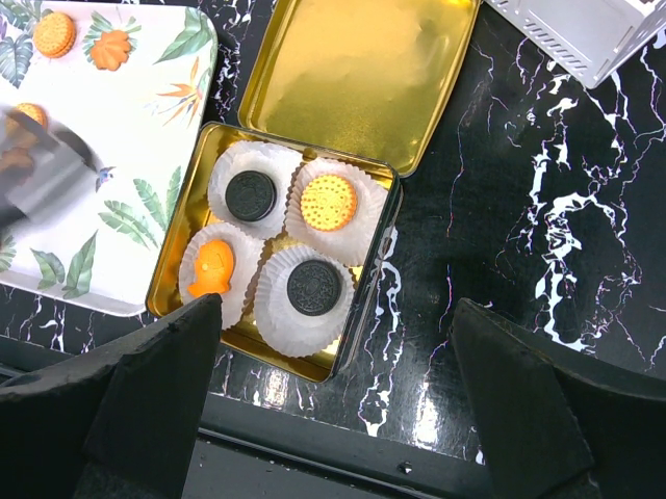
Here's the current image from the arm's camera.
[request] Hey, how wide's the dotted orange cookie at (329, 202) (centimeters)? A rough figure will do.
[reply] about 5 cm
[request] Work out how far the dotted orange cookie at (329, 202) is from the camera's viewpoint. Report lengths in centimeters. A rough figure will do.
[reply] about 34 cm
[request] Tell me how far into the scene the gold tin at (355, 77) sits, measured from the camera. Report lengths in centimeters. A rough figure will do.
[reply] about 36 cm
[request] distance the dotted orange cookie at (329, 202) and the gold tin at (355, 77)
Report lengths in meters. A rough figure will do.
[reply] about 0.12 m
